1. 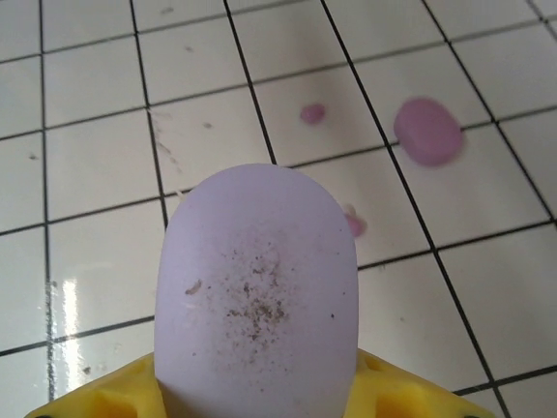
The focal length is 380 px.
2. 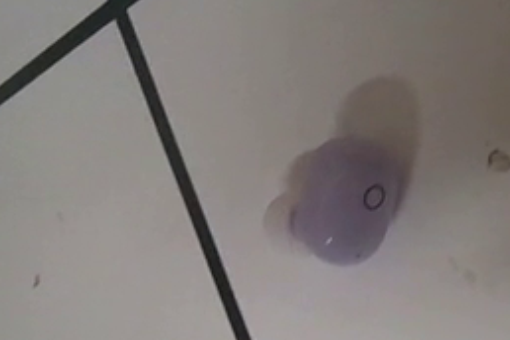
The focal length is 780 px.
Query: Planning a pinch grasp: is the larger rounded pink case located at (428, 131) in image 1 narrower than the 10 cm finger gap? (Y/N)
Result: Y
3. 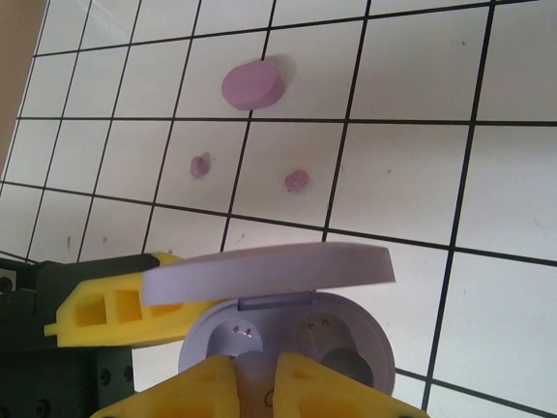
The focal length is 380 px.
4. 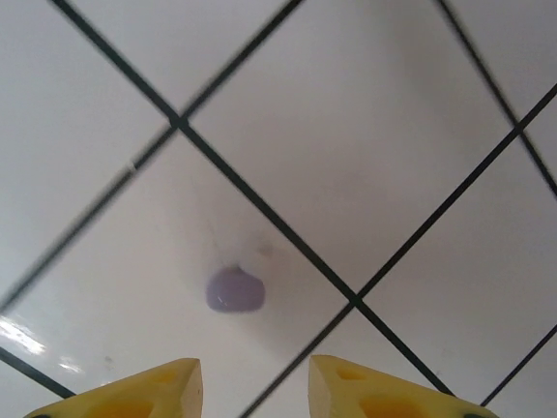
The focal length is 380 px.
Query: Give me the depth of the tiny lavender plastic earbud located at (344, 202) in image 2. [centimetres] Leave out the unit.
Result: 12.5
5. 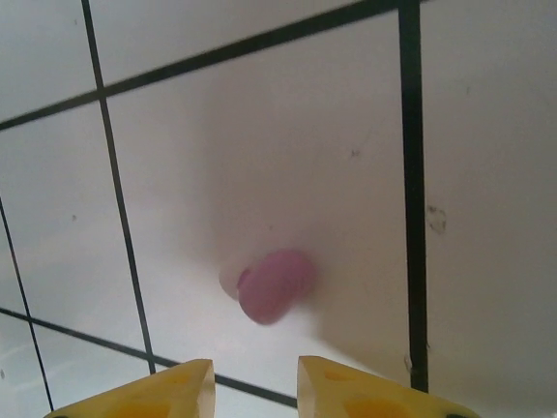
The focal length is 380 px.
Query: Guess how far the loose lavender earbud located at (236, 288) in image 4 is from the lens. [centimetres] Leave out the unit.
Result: 14.6
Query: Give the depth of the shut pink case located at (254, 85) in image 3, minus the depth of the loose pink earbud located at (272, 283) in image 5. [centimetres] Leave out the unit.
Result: 26.8
